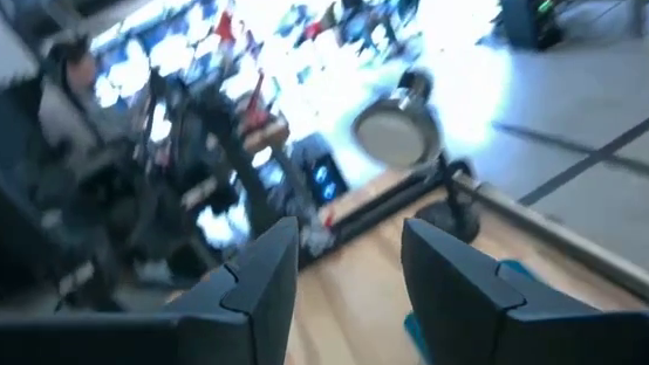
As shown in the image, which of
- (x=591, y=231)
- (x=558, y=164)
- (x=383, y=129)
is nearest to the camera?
(x=383, y=129)

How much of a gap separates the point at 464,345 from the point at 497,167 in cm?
235.2

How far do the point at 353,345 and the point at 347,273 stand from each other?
0.558 feet

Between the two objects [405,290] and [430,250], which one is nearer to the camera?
[430,250]

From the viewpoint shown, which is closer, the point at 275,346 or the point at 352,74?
the point at 275,346

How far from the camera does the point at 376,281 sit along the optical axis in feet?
2.36

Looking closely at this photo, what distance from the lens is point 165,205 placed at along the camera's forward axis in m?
0.38

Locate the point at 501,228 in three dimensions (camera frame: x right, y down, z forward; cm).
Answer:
(31.8, 8.2, 68.8)

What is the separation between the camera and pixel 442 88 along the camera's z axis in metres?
3.57

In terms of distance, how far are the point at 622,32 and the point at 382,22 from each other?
6.747 feet

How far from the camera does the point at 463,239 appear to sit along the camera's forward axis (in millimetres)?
686

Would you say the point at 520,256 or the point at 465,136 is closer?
the point at 520,256

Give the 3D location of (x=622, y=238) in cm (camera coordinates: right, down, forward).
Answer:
(114.8, 21.4, 147.6)

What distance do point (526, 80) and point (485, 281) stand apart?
3372mm

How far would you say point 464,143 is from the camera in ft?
8.52

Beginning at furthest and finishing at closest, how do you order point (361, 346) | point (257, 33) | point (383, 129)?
point (257, 33)
point (361, 346)
point (383, 129)

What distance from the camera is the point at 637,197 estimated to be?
5.275ft

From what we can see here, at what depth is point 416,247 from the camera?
0.313 ft

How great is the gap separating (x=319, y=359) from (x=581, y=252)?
436 mm

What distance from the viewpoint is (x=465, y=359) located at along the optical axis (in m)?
0.07

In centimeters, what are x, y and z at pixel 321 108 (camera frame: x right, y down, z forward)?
(-3.2, -81.9, 418.1)

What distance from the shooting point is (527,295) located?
66 mm

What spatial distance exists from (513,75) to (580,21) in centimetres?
83.5
